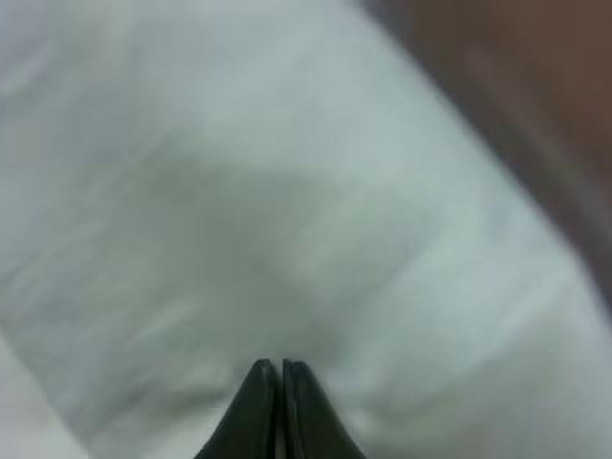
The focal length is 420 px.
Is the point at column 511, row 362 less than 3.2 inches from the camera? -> no
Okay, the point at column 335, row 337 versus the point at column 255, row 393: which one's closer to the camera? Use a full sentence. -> The nearer to the camera, of the point at column 335, row 337 and the point at column 255, row 393, is the point at column 255, row 393.
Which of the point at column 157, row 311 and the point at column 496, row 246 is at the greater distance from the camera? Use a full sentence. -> Of the point at column 157, row 311 and the point at column 496, row 246, the camera is farther from the point at column 496, row 246.
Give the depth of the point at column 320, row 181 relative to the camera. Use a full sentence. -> The range from the camera to the point at column 320, row 181 is 5.4 inches.
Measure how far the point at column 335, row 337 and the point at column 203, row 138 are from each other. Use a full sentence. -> The 3D distance between the point at column 335, row 337 and the point at column 203, row 138 comes to 3.0 inches.
